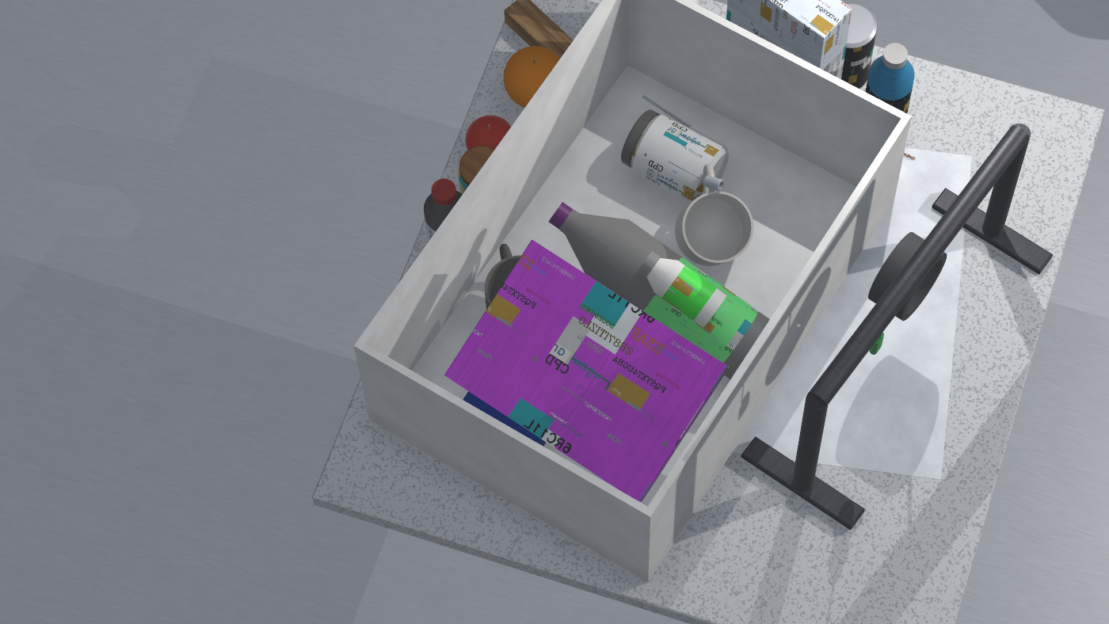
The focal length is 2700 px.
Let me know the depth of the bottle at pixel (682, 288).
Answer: Approximately 10.5 feet.
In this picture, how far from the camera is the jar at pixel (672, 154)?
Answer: Around 11.0 feet.
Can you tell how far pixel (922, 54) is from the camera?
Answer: I'd say 13.9 feet.
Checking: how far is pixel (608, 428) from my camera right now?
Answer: Roughly 10.4 feet from the viewpoint.
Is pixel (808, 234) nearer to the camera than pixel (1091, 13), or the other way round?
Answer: Pixel (808, 234), it seems.
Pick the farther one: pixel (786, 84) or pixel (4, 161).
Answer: It would be pixel (4, 161).
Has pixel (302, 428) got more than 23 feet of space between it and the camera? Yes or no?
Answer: No
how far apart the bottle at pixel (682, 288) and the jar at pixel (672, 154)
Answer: It comes to 0.8 feet.
